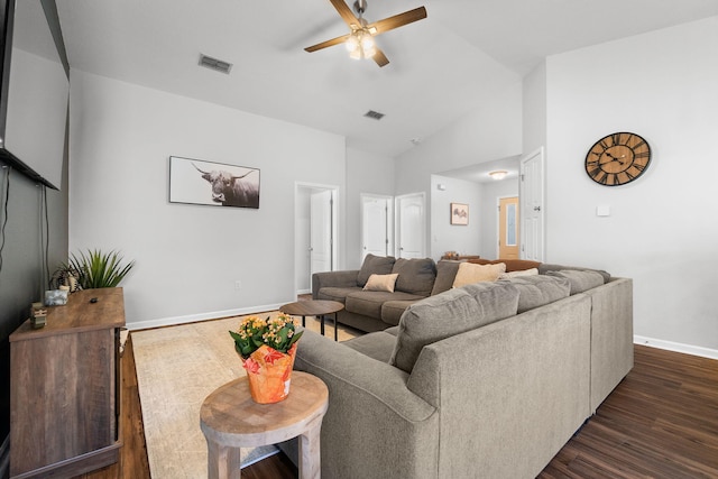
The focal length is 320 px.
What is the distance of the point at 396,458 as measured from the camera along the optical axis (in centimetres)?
94

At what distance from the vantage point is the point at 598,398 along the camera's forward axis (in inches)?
76.8

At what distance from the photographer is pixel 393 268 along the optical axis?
13.0ft

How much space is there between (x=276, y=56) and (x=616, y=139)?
12.6 ft

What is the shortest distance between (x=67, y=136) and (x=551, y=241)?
220 inches

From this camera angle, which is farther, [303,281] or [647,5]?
[303,281]

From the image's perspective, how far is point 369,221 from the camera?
693cm

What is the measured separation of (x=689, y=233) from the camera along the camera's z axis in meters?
3.04

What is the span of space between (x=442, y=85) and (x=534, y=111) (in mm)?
1289

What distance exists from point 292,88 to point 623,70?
149 inches

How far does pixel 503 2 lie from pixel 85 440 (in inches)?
179

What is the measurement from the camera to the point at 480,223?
7457 millimetres

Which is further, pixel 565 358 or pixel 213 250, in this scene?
pixel 213 250

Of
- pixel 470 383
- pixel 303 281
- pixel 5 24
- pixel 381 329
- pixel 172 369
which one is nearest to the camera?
pixel 470 383

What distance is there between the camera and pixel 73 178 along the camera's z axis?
3.43 metres

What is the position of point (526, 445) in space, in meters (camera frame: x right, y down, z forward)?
(0.70, 0.86, 1.32)

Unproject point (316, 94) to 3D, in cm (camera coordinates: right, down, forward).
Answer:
(-58, -201, 440)

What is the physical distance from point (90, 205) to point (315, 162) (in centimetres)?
301

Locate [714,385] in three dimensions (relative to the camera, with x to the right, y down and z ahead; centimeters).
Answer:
(265, 109, 237)

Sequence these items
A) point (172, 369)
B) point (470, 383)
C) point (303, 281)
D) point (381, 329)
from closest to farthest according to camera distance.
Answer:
point (470, 383)
point (172, 369)
point (381, 329)
point (303, 281)

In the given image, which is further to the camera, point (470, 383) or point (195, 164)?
point (195, 164)

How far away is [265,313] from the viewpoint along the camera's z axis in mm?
4547

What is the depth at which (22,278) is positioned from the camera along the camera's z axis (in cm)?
190
